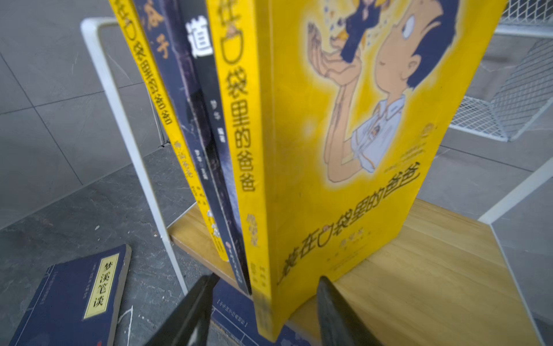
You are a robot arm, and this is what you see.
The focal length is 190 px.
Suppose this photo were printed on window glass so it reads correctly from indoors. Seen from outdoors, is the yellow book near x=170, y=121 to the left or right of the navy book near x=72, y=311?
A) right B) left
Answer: B
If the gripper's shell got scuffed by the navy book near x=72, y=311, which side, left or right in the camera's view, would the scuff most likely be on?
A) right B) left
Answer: B
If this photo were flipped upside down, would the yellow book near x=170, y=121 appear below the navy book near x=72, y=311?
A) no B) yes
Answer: B
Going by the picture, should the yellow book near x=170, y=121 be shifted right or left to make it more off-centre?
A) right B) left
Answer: B
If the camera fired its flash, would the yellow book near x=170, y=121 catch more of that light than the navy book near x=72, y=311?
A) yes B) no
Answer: A
